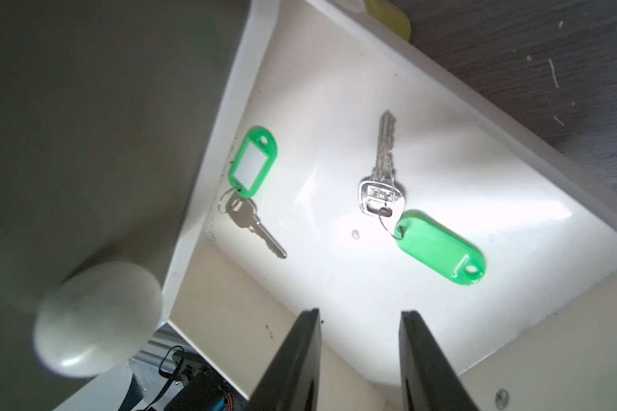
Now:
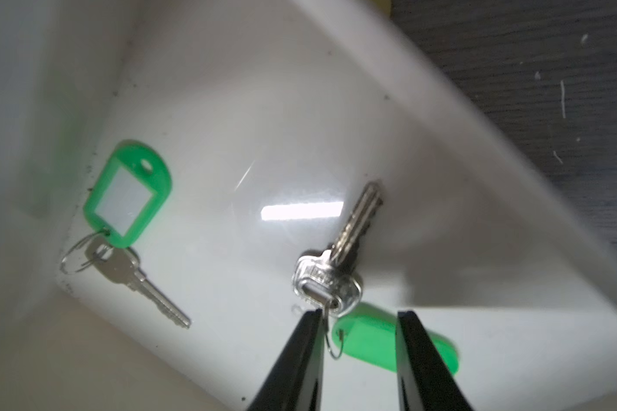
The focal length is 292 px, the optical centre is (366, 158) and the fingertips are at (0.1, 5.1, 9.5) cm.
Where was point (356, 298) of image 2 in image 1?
[401, 202]
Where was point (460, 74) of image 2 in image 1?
[469, 67]
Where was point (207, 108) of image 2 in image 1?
[302, 98]
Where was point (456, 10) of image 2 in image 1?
[459, 21]
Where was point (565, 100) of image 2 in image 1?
[555, 73]
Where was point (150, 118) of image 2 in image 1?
[266, 110]
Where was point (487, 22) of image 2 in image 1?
[483, 26]
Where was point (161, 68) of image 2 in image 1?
[279, 79]
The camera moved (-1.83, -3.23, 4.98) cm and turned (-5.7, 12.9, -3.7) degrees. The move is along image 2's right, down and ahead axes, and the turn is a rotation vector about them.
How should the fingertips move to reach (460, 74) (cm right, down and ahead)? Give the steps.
In image 1: (469, 67)
Lens distortion: small
Without the rotation = (469, 67) rotated by (5.7, -12.9, 3.7) degrees = (408, 45)
Disparity in x = 408 - 460 = -52 px
Pixels from centre = 408 - 366 = 42 px
Depth = (focal length × move right - pixels from centre × move ahead) / disparity = (292 × (-1.83) - 42 × 4.98) / (-52) = (-534.36 - 209.16) / (-52) = -743.52 / (-52) = 14.3 cm
Right of the camera ≈ 4.6 cm
Down from the camera ≈ -3.8 cm
Offset = (right, down, depth) - fingertips = (4.6, -3.8, 14.3) - (0.1, 5.1, 9.5) = (4.5, -8.9, 4.8) cm
Would the fingertips close on that exact spot? no
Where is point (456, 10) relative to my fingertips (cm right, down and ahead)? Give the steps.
In image 1: (459, 21)
Lens distortion: small
Without the rotation = (459, 21) rotated by (5.7, -12.9, 3.7) degrees = (403, -4)
Disparity in x = 403 - 456 = -53 px
Pixels from centre = 403 - 366 = 37 px
Depth = (focal length × move right - pixels from centre × move ahead) / disparity = (292 × (-1.83) - 37 × 4.98) / (-53) = (-534.36 - 184.26) / (-53) = -718.62 / (-53) = 13.6 cm
Right of the camera ≈ 4.2 cm
Down from the camera ≈ -6.4 cm
Offset = (right, down, depth) - fingertips = (4.2, -6.4, 13.6) - (0.1, 5.1, 9.5) = (4.1, -11.5, 4.1) cm
Would the fingertips close on that exact spot? no
